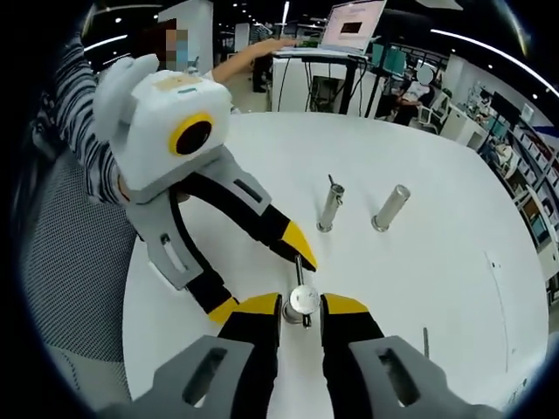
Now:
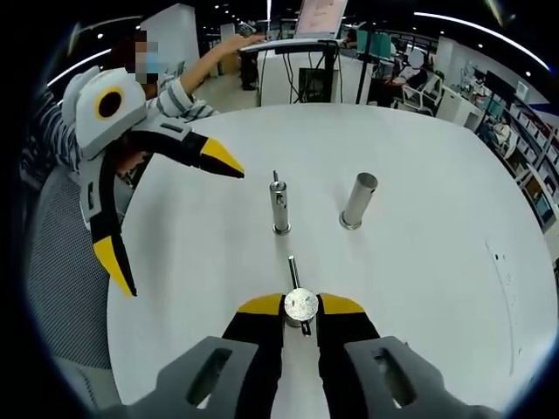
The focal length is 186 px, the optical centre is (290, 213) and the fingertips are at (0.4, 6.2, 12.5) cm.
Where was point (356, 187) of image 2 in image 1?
[393, 196]
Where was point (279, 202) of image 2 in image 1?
[339, 202]
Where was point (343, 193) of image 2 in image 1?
[373, 200]
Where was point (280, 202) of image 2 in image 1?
[340, 202]
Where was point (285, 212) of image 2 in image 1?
[334, 211]
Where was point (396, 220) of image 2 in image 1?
[416, 228]
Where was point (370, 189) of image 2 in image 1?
[404, 199]
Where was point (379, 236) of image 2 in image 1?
[402, 239]
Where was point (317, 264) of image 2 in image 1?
[351, 260]
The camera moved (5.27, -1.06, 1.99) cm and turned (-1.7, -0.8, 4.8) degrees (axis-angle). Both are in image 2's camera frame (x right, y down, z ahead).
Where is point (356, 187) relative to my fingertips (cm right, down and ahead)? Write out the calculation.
In image 1: (393, 196)
Lens distortion: too large to triangulate
Depth by eye ~ 15.7 cm
Right of the camera ~ 5.9 cm
Down from the camera ~ -2.4 cm
From the fingertips = (right, down, depth) - fingertips = (5.9, -2.4, 15.7) - (0.4, 6.2, 12.5) = (5.5, -8.6, 3.2) cm
If I closed now, would that point be between the fingertips? no
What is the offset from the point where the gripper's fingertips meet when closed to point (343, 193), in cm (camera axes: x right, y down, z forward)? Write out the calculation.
In image 1: (373, 200)
Lens distortion: too large to triangulate
Depth by eye ~ 22.7 cm
Right of the camera ~ 6.7 cm
Down from the camera ~ -2.6 cm
From the fingertips = (right, down, depth) - fingertips = (6.7, -2.6, 22.7) - (0.4, 6.2, 12.5) = (6.3, -8.8, 10.2) cm
If I closed now, would that point be between the fingertips? no
